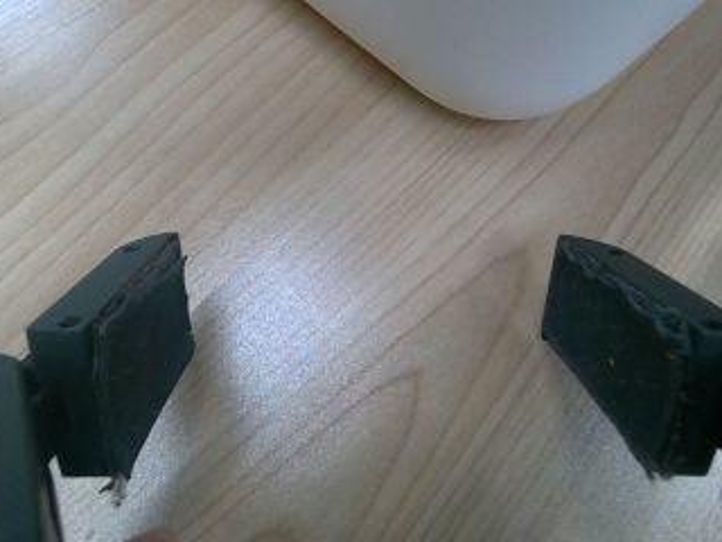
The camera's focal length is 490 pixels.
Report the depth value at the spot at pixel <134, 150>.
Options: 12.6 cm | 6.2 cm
12.6 cm
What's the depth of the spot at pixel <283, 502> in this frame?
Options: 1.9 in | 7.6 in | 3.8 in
3.8 in
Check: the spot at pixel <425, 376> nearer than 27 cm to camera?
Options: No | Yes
Yes
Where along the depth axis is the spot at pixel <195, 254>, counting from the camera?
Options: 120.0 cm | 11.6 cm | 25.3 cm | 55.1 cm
11.6 cm
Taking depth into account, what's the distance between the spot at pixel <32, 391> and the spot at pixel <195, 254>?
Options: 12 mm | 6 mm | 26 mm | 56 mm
56 mm
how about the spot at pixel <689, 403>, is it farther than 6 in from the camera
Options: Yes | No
No
